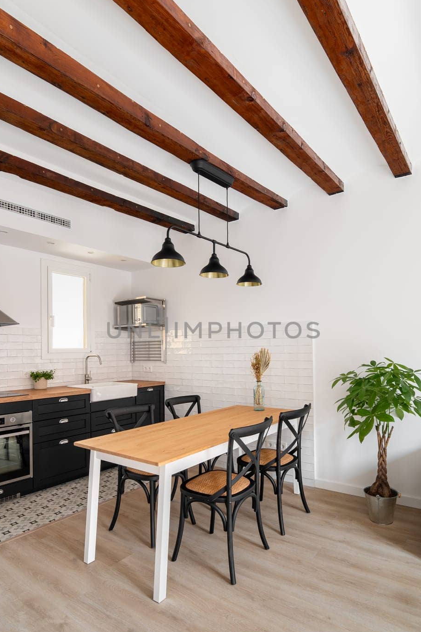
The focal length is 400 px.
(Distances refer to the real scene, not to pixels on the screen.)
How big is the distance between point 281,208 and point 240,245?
2.01 ft

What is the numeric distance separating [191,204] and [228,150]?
86 centimetres

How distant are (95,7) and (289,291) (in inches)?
113

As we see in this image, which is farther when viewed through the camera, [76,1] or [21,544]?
[21,544]

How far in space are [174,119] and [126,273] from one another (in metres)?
3.00

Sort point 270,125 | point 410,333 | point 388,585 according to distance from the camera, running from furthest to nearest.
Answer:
point 410,333 > point 270,125 > point 388,585

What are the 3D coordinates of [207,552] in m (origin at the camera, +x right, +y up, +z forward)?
(-0.02, -1.59, 2.68)

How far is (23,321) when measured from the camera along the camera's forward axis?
440cm

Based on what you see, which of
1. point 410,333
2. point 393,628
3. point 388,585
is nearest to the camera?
point 393,628

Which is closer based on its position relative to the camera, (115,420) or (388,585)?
(388,585)

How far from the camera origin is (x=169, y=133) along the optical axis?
9.30 ft

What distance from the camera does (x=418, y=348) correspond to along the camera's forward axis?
11.2 ft

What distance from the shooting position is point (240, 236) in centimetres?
459

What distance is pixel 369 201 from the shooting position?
3.73m

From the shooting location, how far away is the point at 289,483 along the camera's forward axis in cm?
403

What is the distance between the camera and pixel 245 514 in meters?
3.27

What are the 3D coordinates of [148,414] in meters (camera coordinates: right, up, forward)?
(-0.53, -0.85, 3.47)

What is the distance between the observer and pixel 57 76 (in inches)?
85.6

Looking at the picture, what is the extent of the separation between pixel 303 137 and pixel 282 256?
52.6 inches

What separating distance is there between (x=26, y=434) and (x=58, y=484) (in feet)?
2.26

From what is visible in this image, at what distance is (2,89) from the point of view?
2.54 meters

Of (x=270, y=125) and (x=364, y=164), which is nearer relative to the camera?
(x=270, y=125)

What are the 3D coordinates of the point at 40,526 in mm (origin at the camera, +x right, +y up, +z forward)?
(-1306, -1615, 3067)
